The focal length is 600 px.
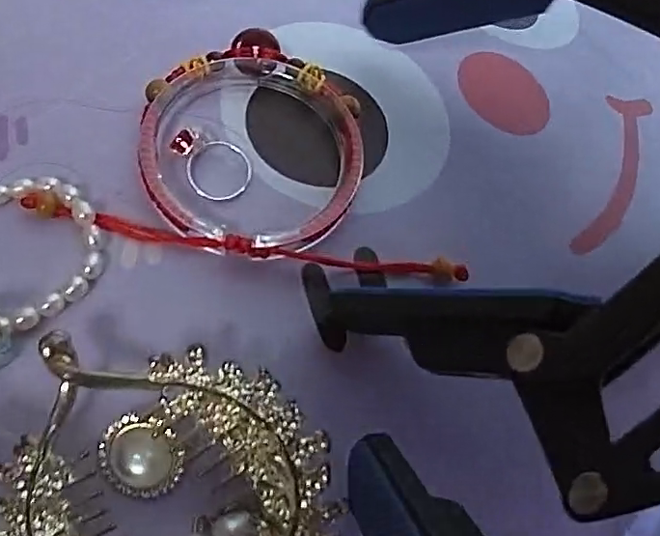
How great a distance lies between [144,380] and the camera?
0.122m

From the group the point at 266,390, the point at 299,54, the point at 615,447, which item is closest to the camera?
the point at 615,447

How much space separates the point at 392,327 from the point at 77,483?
0.077 metres

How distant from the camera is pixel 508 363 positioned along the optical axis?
0.108m

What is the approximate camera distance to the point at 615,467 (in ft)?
0.301

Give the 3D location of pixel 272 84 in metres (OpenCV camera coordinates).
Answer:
(-0.015, -0.053, 0.167)

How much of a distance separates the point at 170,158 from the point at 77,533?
0.322ft

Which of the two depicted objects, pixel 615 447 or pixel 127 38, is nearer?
pixel 615 447

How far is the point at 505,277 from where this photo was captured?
16.0 centimetres

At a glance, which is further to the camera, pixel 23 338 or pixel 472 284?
pixel 472 284

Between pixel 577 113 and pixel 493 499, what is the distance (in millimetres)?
130

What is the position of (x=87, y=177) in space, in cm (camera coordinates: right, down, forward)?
(-6.3, -2.5, 14.6)

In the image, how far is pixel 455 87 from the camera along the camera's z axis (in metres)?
0.183

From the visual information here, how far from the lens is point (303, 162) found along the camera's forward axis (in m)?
0.161

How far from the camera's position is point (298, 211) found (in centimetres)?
15.5

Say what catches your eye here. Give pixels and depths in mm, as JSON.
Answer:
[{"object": "gold comb", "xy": [166, 516], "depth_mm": 120}]

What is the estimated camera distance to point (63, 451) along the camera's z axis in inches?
4.72

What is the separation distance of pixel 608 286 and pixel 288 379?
103 mm
